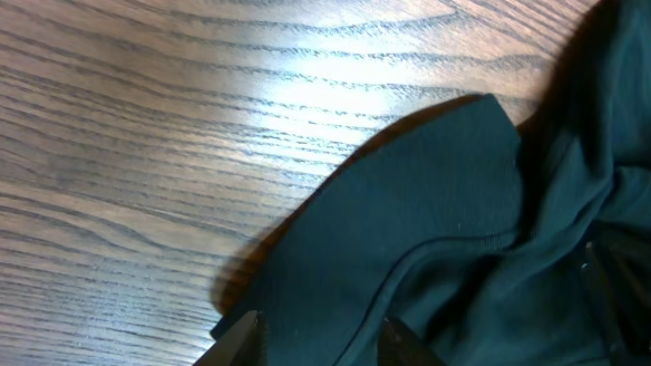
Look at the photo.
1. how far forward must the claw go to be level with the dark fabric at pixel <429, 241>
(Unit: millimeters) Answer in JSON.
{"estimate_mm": 78}
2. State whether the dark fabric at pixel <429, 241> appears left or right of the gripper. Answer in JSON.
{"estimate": "right"}
